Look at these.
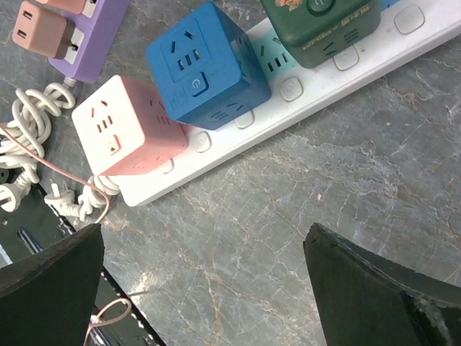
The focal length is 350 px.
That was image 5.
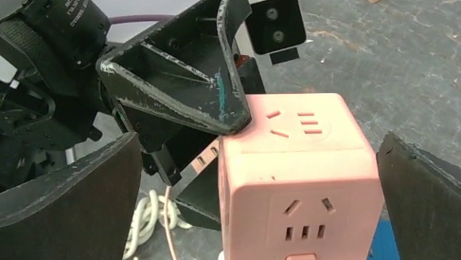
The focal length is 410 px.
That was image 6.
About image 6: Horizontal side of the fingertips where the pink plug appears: right
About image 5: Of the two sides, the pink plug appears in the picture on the left.
